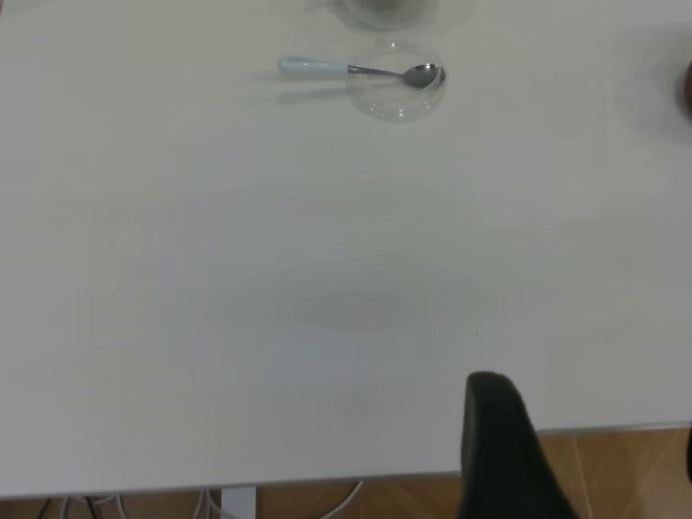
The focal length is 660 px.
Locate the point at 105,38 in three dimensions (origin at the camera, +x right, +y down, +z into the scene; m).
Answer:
(-0.227, -0.211, 0.614)

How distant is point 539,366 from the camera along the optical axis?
18.78 inches

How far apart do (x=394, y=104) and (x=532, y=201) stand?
147 millimetres

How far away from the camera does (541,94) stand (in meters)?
0.58

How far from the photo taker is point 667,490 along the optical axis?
1249 mm

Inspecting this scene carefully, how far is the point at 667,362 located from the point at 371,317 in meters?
0.21

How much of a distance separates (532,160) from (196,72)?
0.30 m

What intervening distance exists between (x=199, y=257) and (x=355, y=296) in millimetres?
126

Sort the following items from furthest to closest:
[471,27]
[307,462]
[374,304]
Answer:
1. [471,27]
2. [374,304]
3. [307,462]

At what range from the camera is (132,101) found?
583 millimetres

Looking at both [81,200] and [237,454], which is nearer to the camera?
[237,454]

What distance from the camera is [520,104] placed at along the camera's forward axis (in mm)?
576

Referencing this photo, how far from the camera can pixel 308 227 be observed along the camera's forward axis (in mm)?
528

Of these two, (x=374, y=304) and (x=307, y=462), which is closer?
(x=307, y=462)

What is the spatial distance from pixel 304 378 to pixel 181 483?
0.11 metres

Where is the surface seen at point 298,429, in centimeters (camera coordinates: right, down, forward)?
(-3.8, 11.3, 45.9)

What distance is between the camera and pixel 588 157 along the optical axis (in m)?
0.55

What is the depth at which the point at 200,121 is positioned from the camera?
0.57 meters

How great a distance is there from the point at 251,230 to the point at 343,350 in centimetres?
12.5

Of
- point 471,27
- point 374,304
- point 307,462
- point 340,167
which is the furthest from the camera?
point 471,27

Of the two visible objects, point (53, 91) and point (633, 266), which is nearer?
point (633, 266)

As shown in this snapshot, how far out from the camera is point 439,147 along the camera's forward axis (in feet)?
1.83

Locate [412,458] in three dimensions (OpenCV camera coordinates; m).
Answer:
(0.040, 0.130, 0.450)
